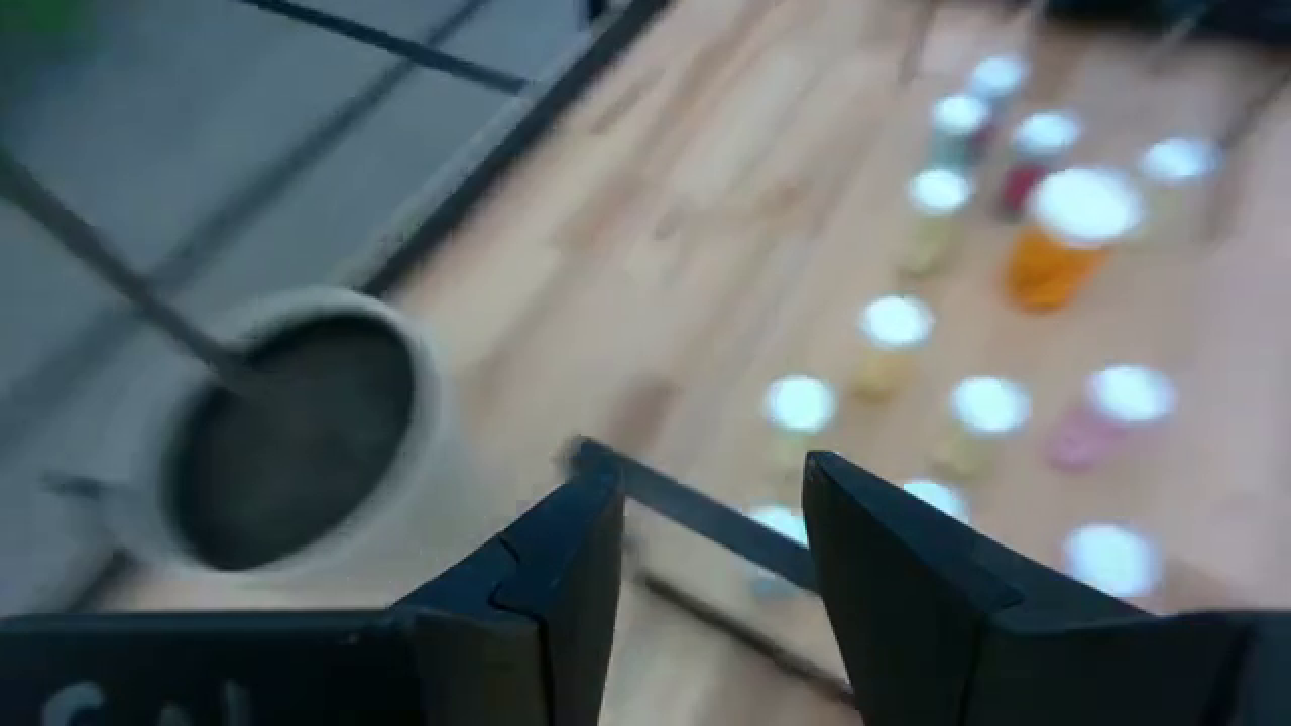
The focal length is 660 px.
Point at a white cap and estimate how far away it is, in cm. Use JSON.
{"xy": [799, 404], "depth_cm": 28.5}
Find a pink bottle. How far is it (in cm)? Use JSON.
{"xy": [1126, 402], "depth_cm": 26.9}
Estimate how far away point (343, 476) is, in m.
0.279
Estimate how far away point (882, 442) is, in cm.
33.6
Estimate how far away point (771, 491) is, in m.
0.330
